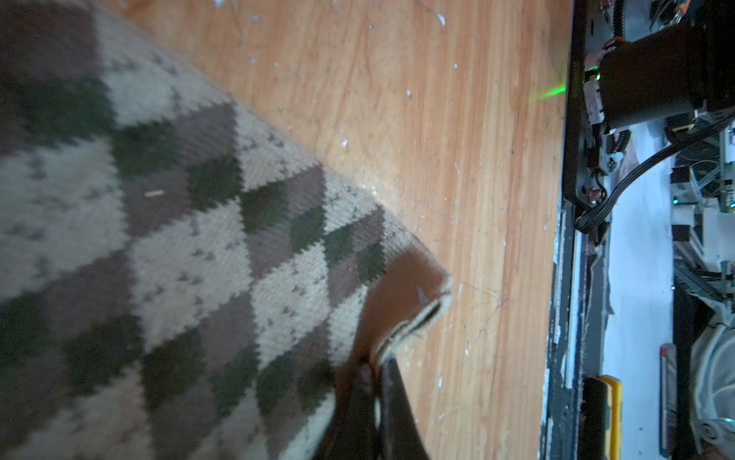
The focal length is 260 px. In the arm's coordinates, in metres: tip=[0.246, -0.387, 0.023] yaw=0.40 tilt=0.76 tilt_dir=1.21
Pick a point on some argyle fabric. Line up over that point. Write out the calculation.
Argyle fabric: at (195, 257)
Where the gripper would land: (367, 367)
Offset right in the picture ≈ -0.055 m
Offset up in the picture ≈ 0.040 m
Picture right, in the arm's axes = (cos(yaw), sin(yaw)) = (cos(0.40), sin(0.40)) = (0.921, 0.389)
Picture up, in the arm's axes = (-sin(yaw), cos(yaw)) = (-0.389, 0.921)
Move = offset right × picture right + offset up × picture up = -0.055 × (0.921, 0.389) + 0.040 × (-0.389, 0.921) = (-0.066, 0.015) m
New position = tip + move = (0.246, -0.387) + (-0.066, 0.015) = (0.180, -0.372) m
Distance to move = √((-0.066)² + 0.015²) = 0.068 m
Lined up to begin with (within 0.02 m)? 0.068 ≥ 0.02, so no
